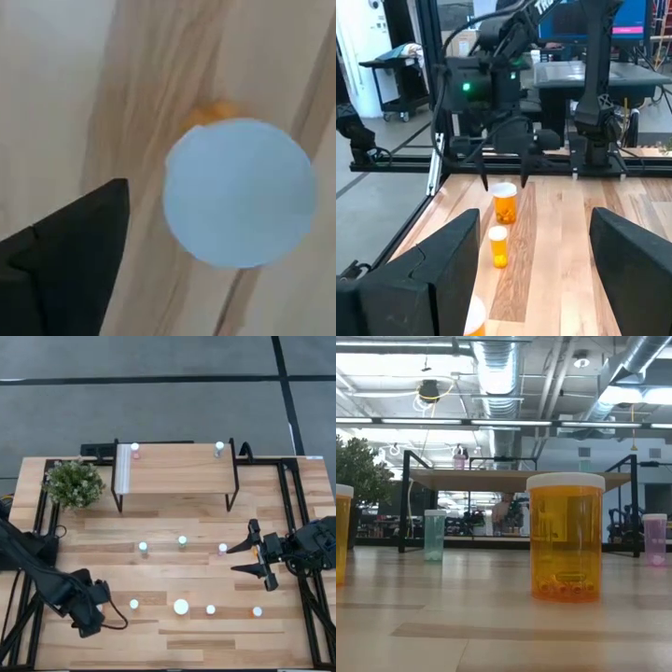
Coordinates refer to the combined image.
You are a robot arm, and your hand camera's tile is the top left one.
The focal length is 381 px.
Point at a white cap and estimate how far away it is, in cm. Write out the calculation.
Pixel: (240, 193)
Endpoints: (167, 155), (308, 231)
Size in pixels = √((308 - 167)² + (231 - 155)²) = 160 px
Actual size ≈ 5.0 cm
Distance = focal length · actual size / size in pixels = 381 · 5.0 / 160 = 11.9 cm
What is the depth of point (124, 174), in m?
0.18
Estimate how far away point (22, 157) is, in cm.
17.2
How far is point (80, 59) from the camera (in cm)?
16.5
